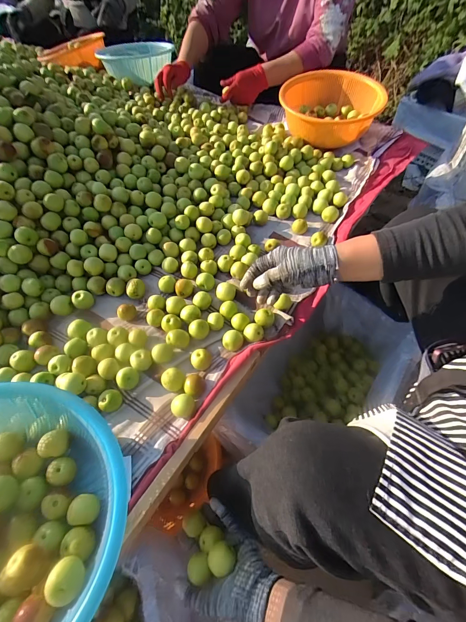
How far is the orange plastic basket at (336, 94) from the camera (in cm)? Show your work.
Edge pixels: (279, 100), (387, 100)
True size ≈ 30.4 cm
Size in pixels = 387 − 279 = 108 px
Focal length ≈ 290 px
Depth = focal length × true size ÷ size in pixels = 290 × 30.4 ÷ 108 = 81.6 cm
